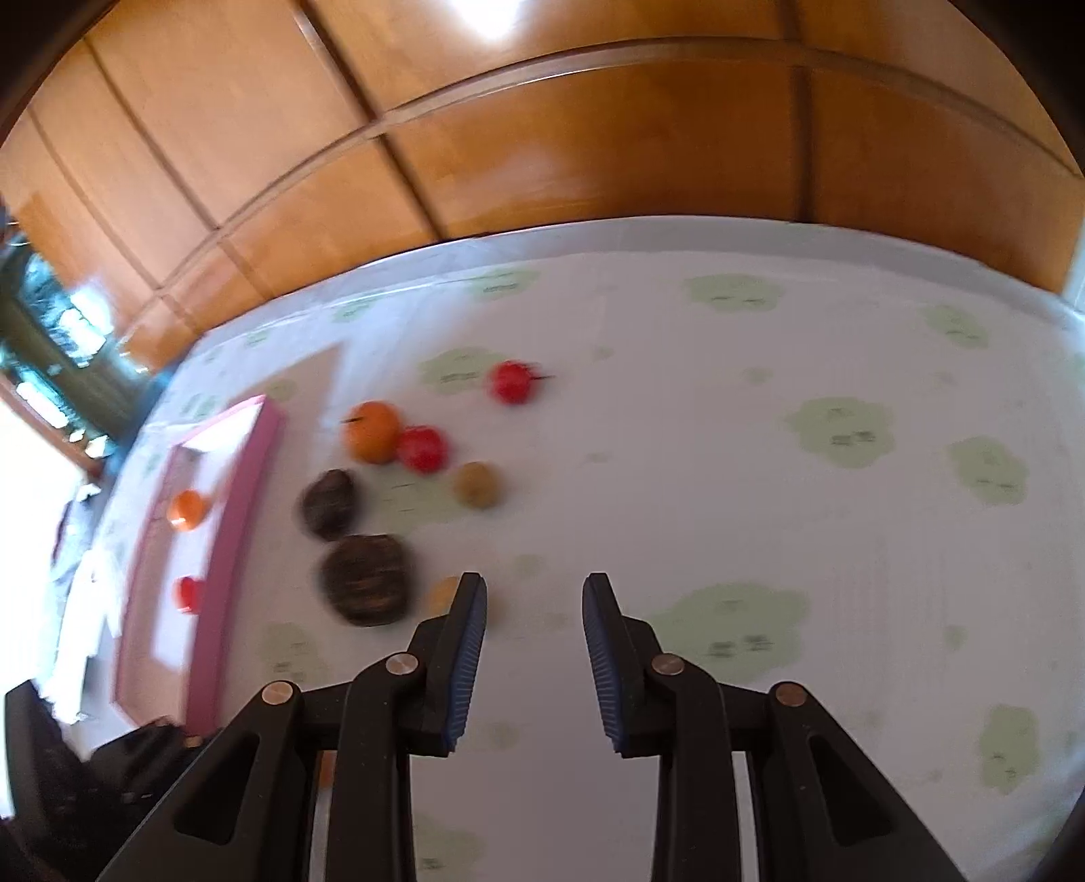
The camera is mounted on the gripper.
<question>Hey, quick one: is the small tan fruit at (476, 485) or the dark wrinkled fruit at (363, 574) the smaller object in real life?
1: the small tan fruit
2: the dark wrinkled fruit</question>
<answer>1</answer>
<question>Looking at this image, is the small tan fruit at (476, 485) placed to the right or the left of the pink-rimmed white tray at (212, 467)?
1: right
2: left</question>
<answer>1</answer>
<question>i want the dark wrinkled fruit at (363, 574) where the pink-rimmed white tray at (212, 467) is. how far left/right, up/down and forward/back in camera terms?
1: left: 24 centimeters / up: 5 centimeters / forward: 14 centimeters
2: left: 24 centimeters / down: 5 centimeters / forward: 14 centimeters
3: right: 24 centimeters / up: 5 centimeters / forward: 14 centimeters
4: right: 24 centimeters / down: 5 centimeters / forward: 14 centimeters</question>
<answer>1</answer>
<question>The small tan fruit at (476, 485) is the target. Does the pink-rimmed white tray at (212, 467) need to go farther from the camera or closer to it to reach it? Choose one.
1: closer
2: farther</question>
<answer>1</answer>
